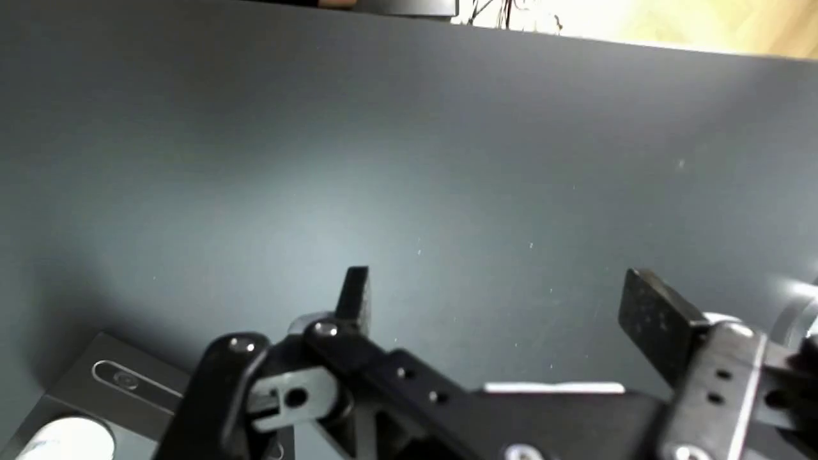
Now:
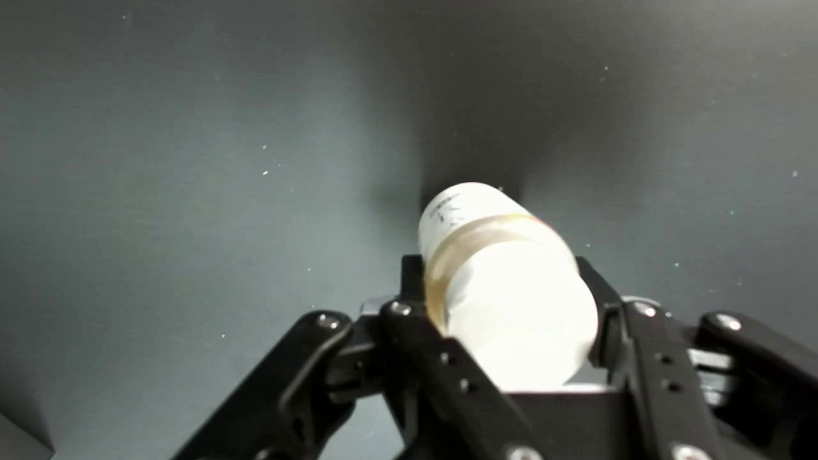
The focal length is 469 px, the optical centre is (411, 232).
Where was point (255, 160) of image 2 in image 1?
[413, 246]
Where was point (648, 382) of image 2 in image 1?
on the gripper
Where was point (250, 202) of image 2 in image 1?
[410, 268]
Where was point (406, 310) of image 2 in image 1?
on the gripper
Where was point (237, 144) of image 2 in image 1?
[404, 239]
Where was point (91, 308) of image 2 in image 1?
hidden
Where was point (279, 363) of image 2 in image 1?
on the gripper
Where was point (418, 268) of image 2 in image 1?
on the gripper
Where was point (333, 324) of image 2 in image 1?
on the gripper
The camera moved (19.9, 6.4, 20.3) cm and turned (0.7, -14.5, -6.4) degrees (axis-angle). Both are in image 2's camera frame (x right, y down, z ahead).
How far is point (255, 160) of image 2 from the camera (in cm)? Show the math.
Same point in image 1: (413, 246)
Lens distortion: small
Corrected for the turn = (413, 246) rotated by (-0.7, 14.5, 6.4) degrees = (532, 259)
Parallax in x = 532 - 255 = 277 px
Pixels from centre = 532 - 411 = 121 px
Depth = (focal length · move right - pixels from centre · move ahead) / parallax = (469 · 19.9 - 121 · 20.3) / 277 = (9333.1 - 2456.3) / 277 = 6876.8 / 277 = 24.8 cm
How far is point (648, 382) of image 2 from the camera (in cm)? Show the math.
Same point in image 1: it moves with the camera, so can't triangulate
Depth by eye ≈ 8.9 cm
